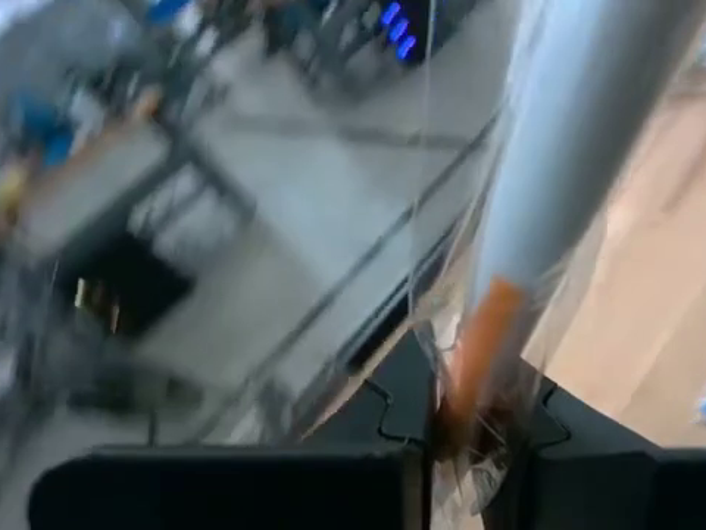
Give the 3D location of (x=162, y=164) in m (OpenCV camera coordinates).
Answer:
(-1.131, -0.604, 2.967)

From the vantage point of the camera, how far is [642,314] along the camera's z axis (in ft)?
0.941

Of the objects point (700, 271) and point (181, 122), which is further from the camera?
point (181, 122)

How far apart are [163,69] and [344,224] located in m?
1.629

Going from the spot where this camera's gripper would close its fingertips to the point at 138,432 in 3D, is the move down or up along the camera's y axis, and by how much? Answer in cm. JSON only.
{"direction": "down", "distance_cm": 64.0}

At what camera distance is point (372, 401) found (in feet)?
0.226

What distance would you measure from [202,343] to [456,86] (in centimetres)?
215.4

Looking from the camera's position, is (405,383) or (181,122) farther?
(181,122)

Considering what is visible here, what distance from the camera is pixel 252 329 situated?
2286 millimetres

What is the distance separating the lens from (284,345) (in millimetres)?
2052

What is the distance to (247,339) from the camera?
2.238m

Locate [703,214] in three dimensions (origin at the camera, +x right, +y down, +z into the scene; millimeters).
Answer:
(248, -36, 312)

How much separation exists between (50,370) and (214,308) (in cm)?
95.1

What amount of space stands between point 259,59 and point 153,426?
2.441m

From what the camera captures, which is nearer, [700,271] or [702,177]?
[700,271]

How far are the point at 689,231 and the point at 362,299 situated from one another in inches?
67.02

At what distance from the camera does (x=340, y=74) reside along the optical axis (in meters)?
3.459

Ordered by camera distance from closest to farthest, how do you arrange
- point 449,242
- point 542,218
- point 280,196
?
point 542,218 < point 449,242 < point 280,196

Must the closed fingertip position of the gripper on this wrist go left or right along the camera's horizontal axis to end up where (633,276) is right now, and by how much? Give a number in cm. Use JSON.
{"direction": "right", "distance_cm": 17.3}

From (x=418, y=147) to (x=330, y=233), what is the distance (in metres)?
0.707

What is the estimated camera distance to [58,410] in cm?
248.5

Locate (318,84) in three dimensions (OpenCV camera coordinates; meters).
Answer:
(-0.238, -1.283, 3.430)

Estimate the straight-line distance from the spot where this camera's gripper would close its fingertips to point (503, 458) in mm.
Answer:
44

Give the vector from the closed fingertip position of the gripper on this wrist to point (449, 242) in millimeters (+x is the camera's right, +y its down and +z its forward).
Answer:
(67, -41, 319)

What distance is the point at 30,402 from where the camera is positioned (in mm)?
2658

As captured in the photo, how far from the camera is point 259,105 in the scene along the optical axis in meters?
3.317

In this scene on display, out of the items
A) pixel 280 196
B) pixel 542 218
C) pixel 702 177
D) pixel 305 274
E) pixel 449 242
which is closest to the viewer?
pixel 542 218
